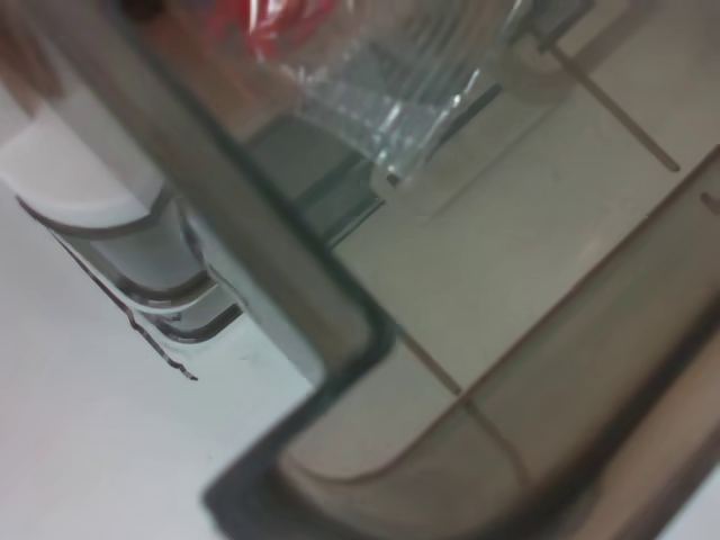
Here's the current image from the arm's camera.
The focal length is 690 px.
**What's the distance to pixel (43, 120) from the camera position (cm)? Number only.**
12.9

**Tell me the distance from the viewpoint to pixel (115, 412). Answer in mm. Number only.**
340

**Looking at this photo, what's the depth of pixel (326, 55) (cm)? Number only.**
8.6

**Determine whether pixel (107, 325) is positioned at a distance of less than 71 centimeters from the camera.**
Yes.

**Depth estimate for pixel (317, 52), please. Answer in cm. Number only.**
8.6

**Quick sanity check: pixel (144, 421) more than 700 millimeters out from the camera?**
No.

